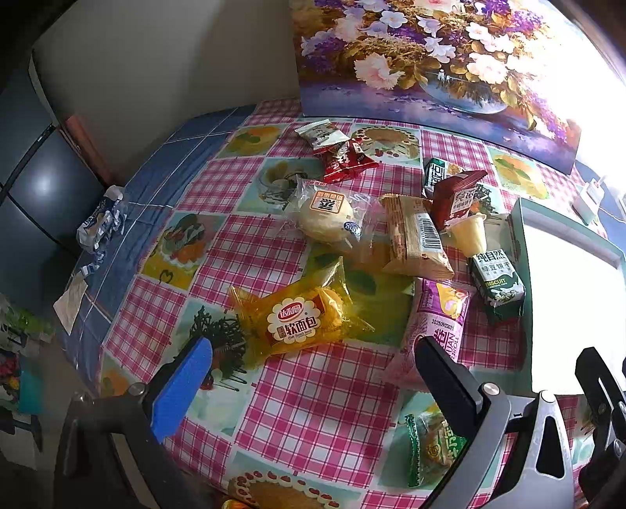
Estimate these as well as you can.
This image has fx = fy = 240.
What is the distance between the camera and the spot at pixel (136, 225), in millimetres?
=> 358 millimetres
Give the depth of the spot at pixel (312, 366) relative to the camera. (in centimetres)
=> 19.9 centimetres
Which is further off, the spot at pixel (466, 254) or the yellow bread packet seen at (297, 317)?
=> The spot at pixel (466, 254)
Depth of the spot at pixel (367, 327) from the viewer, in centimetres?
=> 19.5 centimetres
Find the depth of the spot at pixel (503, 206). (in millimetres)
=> 241 millimetres
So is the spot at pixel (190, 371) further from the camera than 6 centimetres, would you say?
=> Yes
